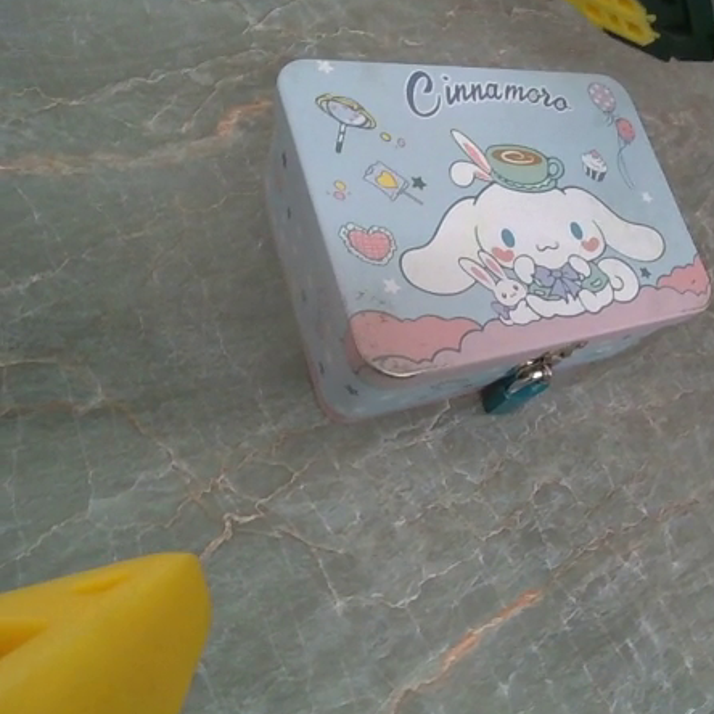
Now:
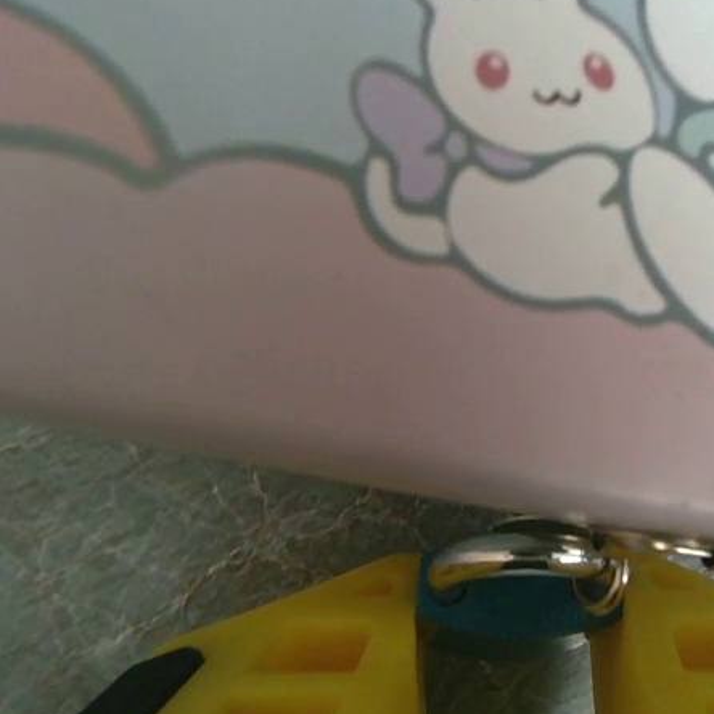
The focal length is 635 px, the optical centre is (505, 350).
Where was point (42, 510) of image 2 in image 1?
[383, 477]
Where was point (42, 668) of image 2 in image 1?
[381, 526]
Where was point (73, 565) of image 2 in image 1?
[390, 496]
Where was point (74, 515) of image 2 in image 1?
[392, 480]
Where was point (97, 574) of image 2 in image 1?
[396, 500]
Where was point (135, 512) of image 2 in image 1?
[408, 483]
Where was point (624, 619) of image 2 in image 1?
on the gripper
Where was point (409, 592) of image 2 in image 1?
on the gripper
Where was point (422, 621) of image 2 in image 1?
on the gripper
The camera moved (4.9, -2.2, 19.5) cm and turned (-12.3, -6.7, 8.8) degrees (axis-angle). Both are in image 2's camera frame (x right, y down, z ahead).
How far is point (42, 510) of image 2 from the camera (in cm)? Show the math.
Match in image 1: (383, 477)
Lens distortion: small
Without the rotation = (383, 477) rotated by (12.3, 6.7, -8.8) degrees = (470, 349)
Shift in x = 470 - 42 = 428 px
Pixels from centre = 470 - 505 = -35 px
Depth = (focal length * move right - pixels from centre * move ahead) / shift = (635 * 4.9 - (-35) * 19.5) / 428 = (3111.5 - (-682.5)) / 428 = 3794 / 428 = 8.9 cm
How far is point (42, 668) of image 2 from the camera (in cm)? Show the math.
Match in image 1: (381, 526)
Lens distortion: small
Without the rotation = (381, 526) rotated by (12.3, 6.7, -8.8) degrees = (476, 395)
Shift in x = 476 - 42 = 434 px
Pixels from centre = 476 - 505 = -29 px
Depth = (focal length * move right - pixels from centre * move ahead) / shift = (635 * 4.9 - (-29) * 19.5) / 434 = (3111.5 - (-565.5)) / 434 = 3677 / 434 = 8.5 cm
